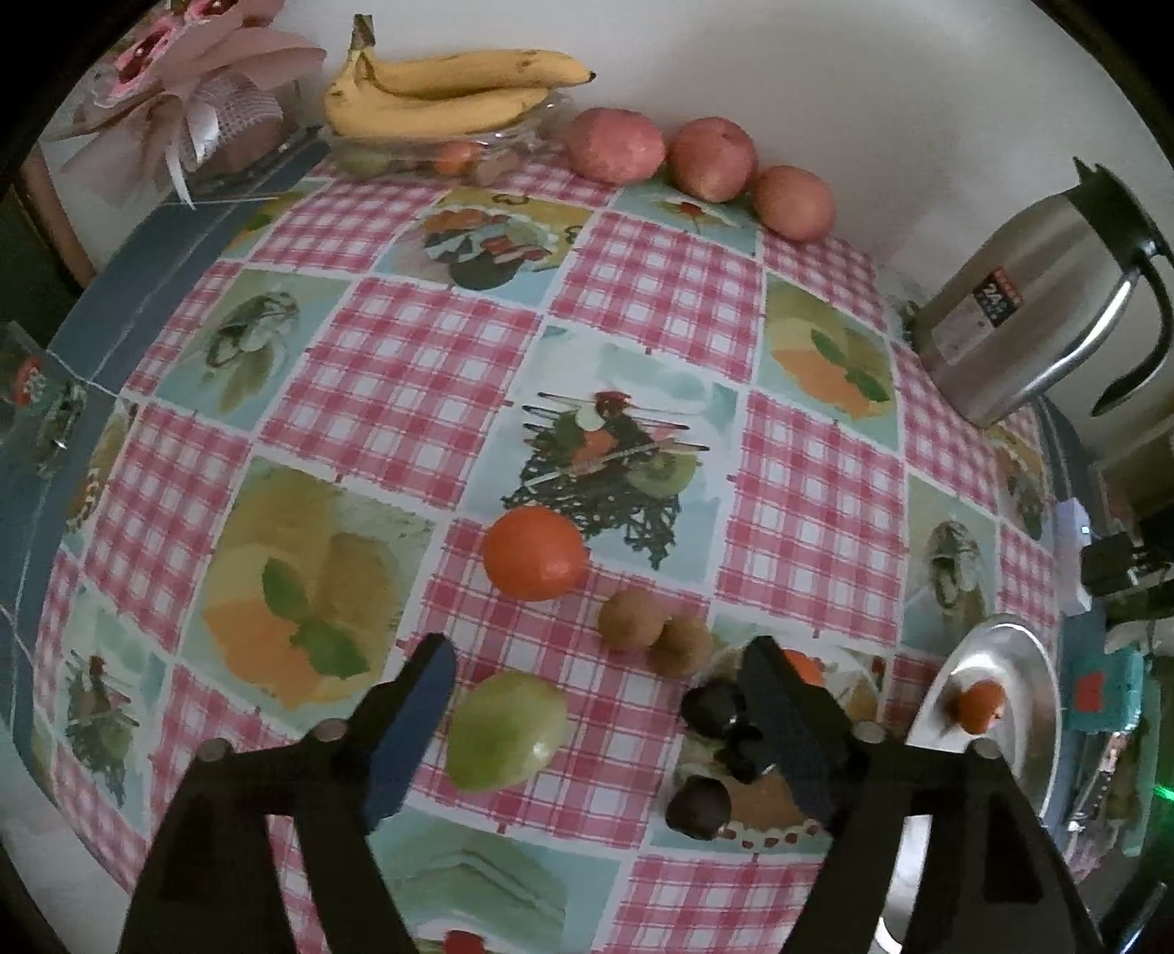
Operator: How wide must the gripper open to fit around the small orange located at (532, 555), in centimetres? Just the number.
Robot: 3.8
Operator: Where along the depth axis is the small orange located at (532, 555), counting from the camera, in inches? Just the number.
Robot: 6.3
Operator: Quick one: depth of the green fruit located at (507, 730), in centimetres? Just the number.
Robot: 14.0
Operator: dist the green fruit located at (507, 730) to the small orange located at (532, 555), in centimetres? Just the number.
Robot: 6.3
